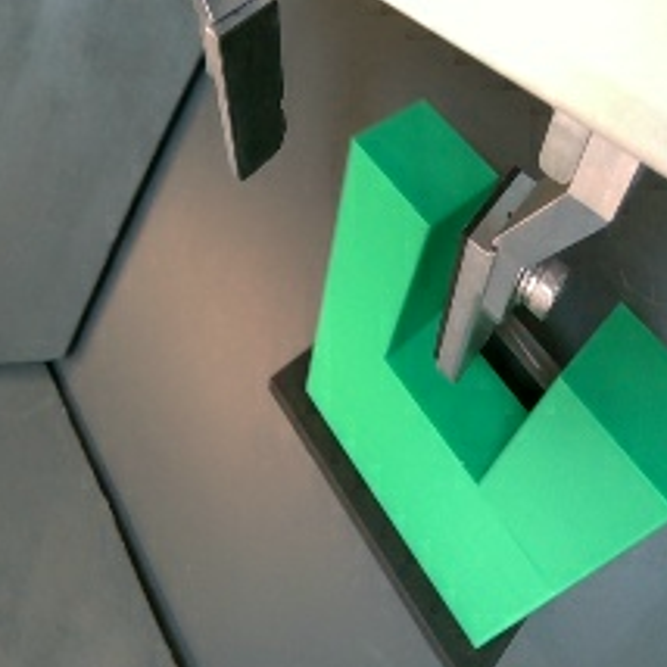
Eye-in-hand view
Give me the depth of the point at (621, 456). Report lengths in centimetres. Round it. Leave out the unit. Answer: 10
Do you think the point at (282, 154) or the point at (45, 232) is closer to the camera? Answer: point at (282, 154)
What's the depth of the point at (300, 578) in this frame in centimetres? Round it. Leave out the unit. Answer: 25
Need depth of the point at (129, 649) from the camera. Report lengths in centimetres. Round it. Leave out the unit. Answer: 28
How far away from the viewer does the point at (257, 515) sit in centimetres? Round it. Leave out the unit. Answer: 26
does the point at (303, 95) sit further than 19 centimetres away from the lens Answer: yes
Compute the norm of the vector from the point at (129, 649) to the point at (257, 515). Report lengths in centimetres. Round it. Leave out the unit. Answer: 10
